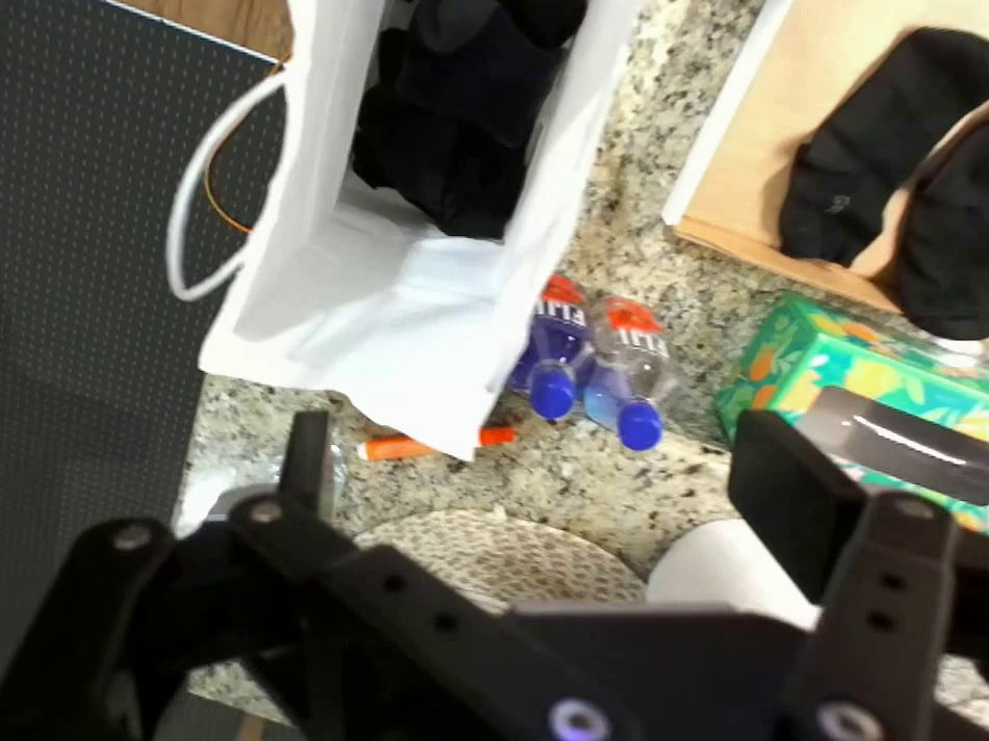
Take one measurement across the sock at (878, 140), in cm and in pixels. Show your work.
Real span ≈ 7.6 cm
Endpoints: (839, 107), (914, 170)
Span in pixels = √((914 − 839)² + (170 − 107)²) = 98 px
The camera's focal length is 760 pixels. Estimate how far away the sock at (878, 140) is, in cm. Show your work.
Distance from the camera = focal length × real span ÷ span in pixels = 760 × 7.6 ÷ 98 = 58.9 cm
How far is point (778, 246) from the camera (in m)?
0.630
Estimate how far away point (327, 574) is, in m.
0.094
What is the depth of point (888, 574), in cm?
9.5
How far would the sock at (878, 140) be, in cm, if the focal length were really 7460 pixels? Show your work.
Distance from the camera = focal length × real span ÷ span in pixels = 7460 × 7.6 ÷ 98 = 578.5 cm
